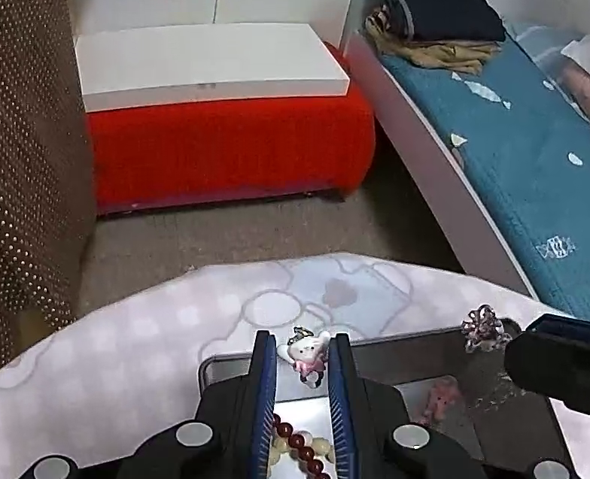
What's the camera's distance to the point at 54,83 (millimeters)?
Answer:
651 mm.
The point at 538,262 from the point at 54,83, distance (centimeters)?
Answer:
86 cm.
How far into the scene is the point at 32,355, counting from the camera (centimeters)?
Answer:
21 cm.
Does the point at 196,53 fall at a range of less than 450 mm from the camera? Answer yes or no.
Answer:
No.
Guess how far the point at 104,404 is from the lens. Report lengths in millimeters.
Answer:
208 mm.
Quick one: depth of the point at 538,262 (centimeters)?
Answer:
71 cm.
